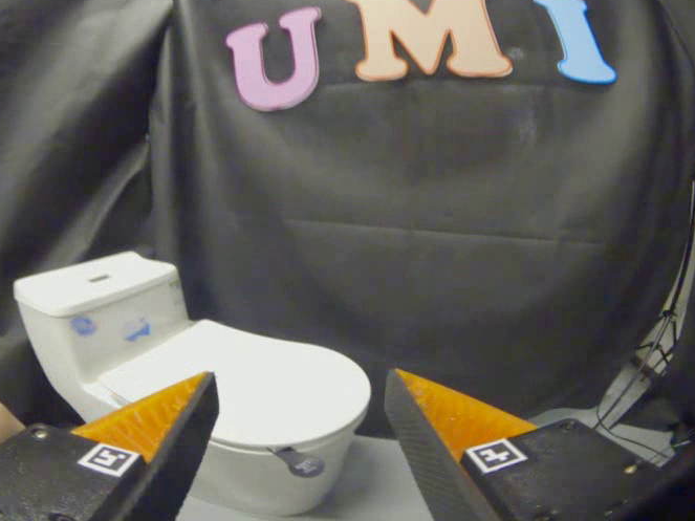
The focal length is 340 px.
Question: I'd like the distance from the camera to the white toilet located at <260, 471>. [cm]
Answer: 35.8

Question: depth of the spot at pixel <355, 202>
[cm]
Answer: 64.3

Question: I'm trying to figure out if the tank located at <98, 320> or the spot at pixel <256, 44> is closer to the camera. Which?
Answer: tank located at <98, 320>

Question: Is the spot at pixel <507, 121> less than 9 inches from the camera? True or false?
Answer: false

